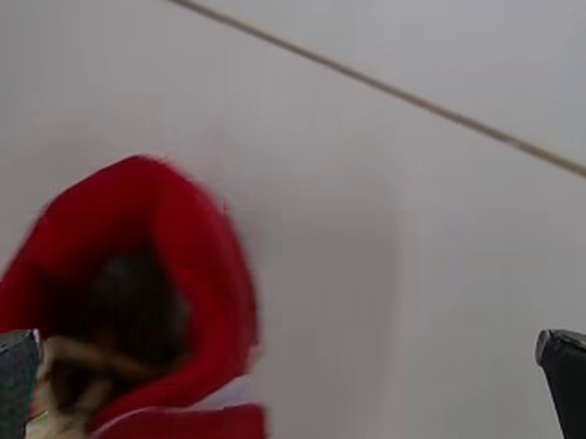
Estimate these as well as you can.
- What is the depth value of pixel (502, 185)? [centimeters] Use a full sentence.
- From where the picture was taken, pixel (502, 185) is about 20.9 centimeters away.
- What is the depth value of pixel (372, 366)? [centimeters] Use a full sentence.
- From where the picture was taken, pixel (372, 366) is about 18.1 centimeters away.
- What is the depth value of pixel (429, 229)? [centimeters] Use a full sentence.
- From where the picture was taken, pixel (429, 229) is about 20.2 centimeters away.
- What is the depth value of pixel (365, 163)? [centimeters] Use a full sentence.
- From where the picture was taken, pixel (365, 163) is about 21.0 centimeters away.
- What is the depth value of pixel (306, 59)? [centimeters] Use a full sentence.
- From where the picture was taken, pixel (306, 59) is about 22.3 centimeters away.
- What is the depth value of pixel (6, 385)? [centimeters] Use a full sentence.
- From where the picture was taken, pixel (6, 385) is about 8.4 centimeters away.
